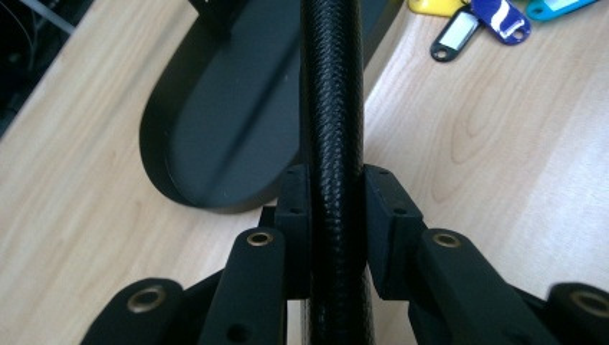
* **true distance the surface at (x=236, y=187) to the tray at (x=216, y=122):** 7 centimetres
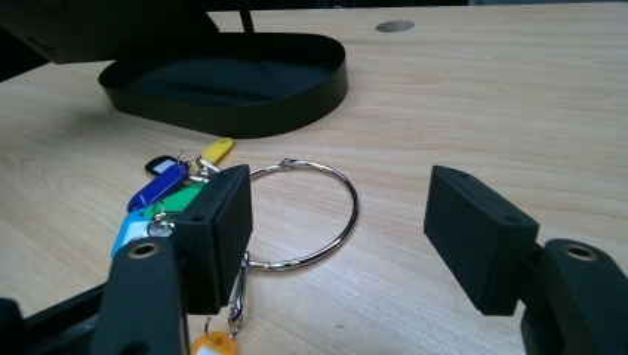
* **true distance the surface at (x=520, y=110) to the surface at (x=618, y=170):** 8 centimetres
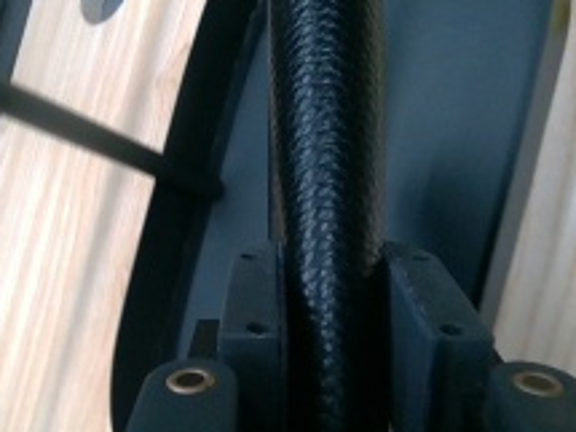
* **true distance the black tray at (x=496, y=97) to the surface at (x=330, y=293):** 17 centimetres
